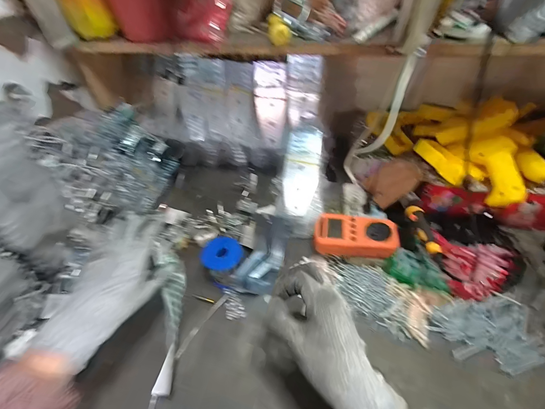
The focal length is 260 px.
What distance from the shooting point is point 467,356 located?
34.9cm

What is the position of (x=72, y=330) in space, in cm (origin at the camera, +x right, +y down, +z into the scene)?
(-20.5, 12.9, 27.0)

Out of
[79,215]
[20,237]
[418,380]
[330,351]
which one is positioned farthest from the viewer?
[79,215]

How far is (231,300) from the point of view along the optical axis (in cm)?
42.6

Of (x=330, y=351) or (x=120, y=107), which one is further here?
(x=120, y=107)

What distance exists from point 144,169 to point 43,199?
18.9 cm

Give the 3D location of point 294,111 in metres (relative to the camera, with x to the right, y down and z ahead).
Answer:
(0.043, -0.180, 0.509)

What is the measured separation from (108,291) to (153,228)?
9.2 centimetres

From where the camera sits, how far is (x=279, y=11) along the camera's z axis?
430 millimetres

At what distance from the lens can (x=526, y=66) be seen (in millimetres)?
577

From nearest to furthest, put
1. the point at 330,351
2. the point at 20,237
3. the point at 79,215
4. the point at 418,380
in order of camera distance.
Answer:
the point at 330,351 < the point at 418,380 < the point at 20,237 < the point at 79,215

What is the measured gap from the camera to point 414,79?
599 millimetres

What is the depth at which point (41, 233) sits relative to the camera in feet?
1.40

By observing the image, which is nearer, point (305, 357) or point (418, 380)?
point (305, 357)

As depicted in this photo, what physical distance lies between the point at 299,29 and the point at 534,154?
0.45 m

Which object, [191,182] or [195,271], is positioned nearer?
[195,271]

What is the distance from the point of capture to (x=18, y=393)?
0.23 metres

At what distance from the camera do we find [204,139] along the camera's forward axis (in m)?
0.60

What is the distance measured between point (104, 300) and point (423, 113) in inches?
29.34

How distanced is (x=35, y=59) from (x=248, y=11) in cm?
36.2

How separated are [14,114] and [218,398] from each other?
480 mm

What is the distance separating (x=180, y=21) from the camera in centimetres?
44.0

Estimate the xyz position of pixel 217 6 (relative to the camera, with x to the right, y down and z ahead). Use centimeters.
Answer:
(-8.3, -29.9, 39.8)
